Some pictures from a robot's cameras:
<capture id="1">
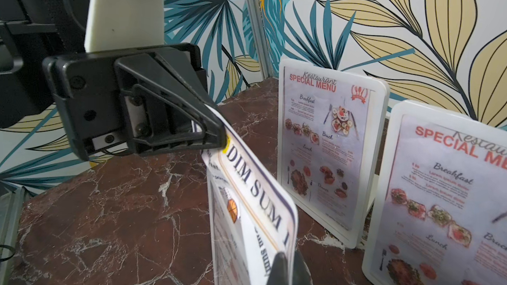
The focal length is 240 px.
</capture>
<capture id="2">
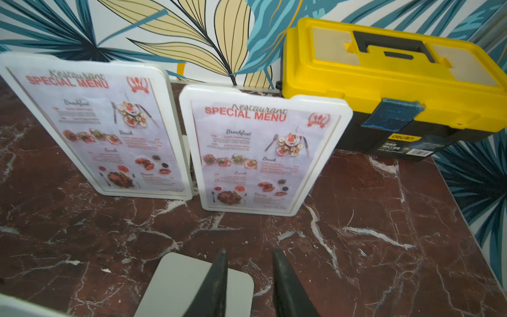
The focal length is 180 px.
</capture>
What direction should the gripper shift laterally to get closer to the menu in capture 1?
Right
